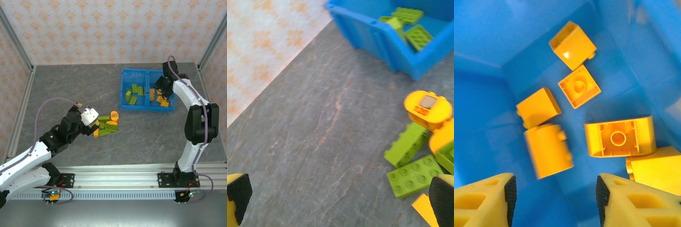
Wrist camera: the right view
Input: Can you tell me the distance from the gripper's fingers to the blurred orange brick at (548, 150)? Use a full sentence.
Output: The Euclidean distance from the gripper fingertips to the blurred orange brick at (548, 150) is 0.082 m.
